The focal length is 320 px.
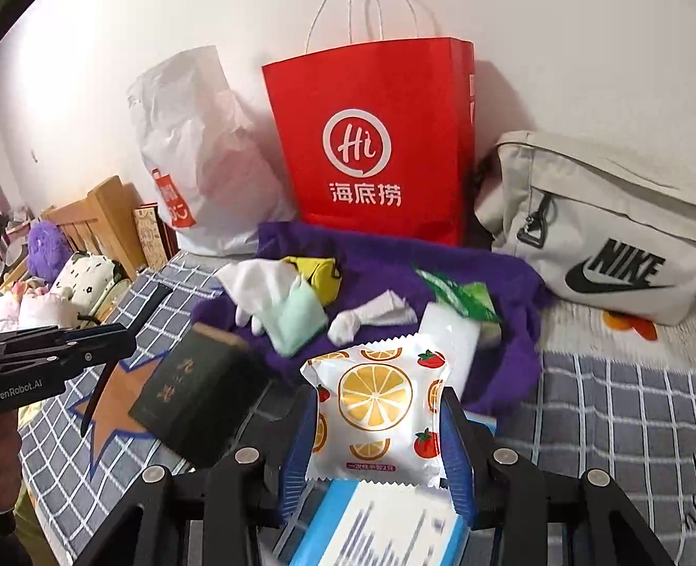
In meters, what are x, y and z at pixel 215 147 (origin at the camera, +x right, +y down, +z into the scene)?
(-0.176, -0.180, 0.374)

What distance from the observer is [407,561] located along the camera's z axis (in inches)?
4.87

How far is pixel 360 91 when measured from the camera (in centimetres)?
30.0

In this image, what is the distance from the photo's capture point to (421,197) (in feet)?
1.154

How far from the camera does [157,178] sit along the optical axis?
0.398 m

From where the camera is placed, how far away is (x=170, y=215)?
458mm

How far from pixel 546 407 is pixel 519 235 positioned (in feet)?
0.604

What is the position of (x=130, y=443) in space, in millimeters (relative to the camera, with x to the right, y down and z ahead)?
(-246, 166, 263)

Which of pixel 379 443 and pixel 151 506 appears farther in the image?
pixel 379 443

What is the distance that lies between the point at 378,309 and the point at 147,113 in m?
0.399

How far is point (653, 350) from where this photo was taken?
0.231m

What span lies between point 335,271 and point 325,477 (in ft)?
0.922

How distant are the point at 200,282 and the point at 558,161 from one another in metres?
0.494

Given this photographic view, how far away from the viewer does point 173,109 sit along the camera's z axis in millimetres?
326

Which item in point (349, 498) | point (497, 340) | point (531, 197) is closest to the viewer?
point (349, 498)

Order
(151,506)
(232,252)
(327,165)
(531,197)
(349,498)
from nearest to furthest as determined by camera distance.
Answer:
(151,506) < (349,498) < (531,197) < (327,165) < (232,252)

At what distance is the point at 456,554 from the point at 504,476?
0.123 metres

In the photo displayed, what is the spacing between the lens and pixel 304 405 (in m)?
0.101

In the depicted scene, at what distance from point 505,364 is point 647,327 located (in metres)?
0.225

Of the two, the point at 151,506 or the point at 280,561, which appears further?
the point at 280,561

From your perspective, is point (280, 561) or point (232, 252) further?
point (232, 252)

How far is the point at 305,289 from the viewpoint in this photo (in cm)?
34.3

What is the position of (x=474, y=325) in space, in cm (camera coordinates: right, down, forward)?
(10.2, 3.3, 24.5)
